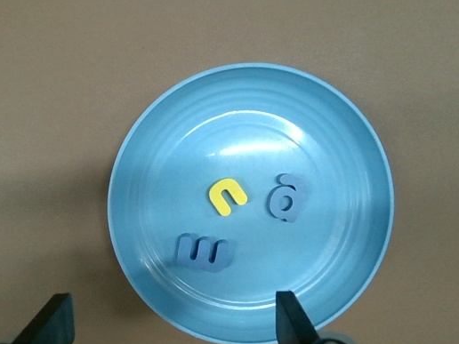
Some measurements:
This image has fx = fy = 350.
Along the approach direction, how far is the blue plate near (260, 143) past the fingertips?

The fingertips would come level with the blue plate near (260, 143) after a forward move of 97 mm.

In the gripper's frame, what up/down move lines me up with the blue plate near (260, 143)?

In gripper coordinates, the vertical correction needed to align with the blue plate near (260, 143) is 69 mm up.

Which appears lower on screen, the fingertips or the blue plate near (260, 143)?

The fingertips are lower in the image.

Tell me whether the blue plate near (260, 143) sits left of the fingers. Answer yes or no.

No.

